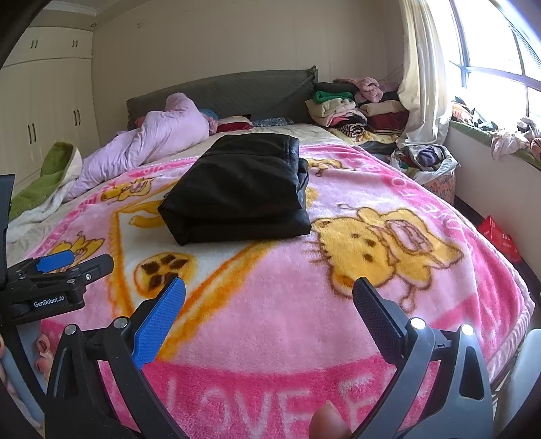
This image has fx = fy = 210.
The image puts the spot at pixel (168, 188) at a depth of 20.0 inches.
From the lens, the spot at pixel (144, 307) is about 3.0 inches away.
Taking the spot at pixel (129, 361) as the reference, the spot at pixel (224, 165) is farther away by 10.2 inches.
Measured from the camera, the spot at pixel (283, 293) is 7.9 inches away.
